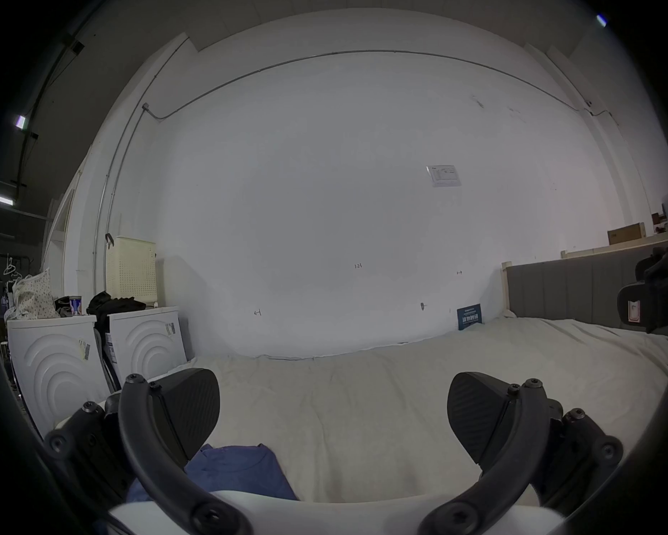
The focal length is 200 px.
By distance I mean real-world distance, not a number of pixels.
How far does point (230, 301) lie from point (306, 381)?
0.789m

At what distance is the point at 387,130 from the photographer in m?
1.205

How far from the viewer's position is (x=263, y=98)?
133.5 cm

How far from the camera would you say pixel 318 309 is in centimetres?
114.8

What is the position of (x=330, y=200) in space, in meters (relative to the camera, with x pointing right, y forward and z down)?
(-0.023, 1.198, -0.408)

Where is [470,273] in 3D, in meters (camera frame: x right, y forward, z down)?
(0.843, 1.083, 0.033)

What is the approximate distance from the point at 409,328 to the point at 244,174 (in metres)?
1.483

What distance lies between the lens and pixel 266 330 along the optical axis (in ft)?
3.829

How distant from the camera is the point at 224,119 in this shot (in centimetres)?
135.2

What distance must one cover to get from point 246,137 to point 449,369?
74.78 inches

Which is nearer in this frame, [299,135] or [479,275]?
[479,275]

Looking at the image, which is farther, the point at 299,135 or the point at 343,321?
the point at 299,135

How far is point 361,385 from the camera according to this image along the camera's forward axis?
2.063 ft

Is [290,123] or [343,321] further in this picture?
[290,123]

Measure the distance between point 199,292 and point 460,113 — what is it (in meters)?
2.493

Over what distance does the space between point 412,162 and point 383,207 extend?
0.406m

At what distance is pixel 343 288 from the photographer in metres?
1.146

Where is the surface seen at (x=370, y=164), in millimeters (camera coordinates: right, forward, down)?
(232, 1194, -660)

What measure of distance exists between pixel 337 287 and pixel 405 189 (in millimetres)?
734

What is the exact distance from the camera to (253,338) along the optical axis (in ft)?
3.839

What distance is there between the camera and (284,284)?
118.2 cm
